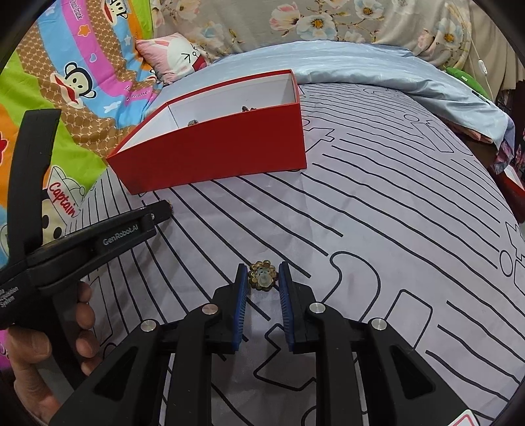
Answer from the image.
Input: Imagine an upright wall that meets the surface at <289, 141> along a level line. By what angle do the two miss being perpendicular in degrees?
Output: 89
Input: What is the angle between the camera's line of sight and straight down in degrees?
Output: 42
